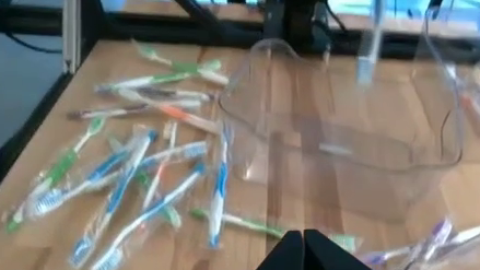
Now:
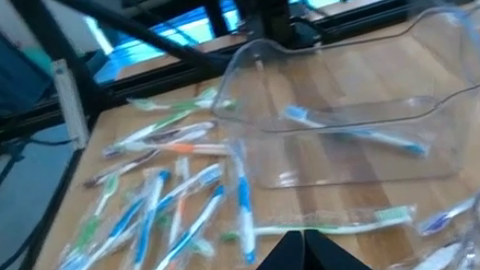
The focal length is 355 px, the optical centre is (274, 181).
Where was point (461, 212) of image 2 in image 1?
[395, 256]
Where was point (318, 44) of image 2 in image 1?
[327, 54]
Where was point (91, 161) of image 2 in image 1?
[79, 91]
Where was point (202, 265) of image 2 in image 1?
[169, 233]
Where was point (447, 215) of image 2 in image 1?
[384, 255]
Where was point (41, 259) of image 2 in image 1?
[10, 177]
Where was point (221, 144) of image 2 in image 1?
[212, 122]
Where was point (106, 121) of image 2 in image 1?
[103, 54]
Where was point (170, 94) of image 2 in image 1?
[173, 50]
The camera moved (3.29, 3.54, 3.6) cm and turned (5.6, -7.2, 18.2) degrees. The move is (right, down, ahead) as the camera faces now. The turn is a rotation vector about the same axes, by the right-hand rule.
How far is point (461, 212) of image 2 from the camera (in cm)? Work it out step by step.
In image 1: (395, 256)
Lens distortion: small
With the camera's turn undone = (395, 256) rotated by (-5.6, 7.2, -18.2) degrees = (475, 245)
Parallax in y = 245 − 212 = 33 px
Pixels from centre = 245 − 181 = 64 px
Depth = (focal length × move down − pixels from centre × move ahead) / parallax = (355 × 3.54 − 64 × 3.6) / 33 = (1256.7 − 230.4) / 33 = 1026.3 / 33 = 31.1 cm
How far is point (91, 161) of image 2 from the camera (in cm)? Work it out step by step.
In image 1: (79, 91)
Lens distortion: small
With the camera's turn undone = (79, 91) rotated by (-5.6, 7.2, -18.2) degrees = (123, 184)
Parallax in x = 123 − 91 = 32 px
Pixels from centre = 123 − 274 = -151 px
Depth = (focal length × move right − pixels from centre × move ahead) / parallax = (355 × 3.29 − (-151) × 3.6) / 32 = (1167.95 − (-543.6)) / 32 = 1711.55 / 32 = 53.5 cm
